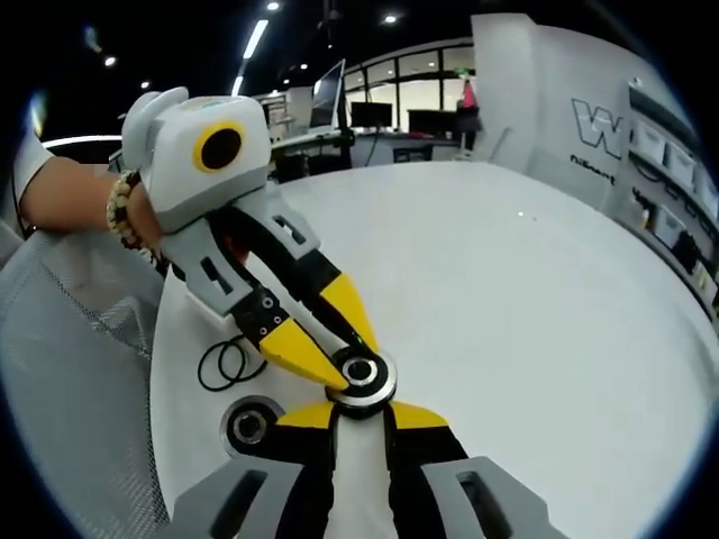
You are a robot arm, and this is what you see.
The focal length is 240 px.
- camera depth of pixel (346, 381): 116 mm
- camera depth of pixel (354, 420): 120 mm
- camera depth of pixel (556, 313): 173 mm
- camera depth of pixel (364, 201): 391 mm
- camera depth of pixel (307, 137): 555 mm
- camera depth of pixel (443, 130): 2104 mm
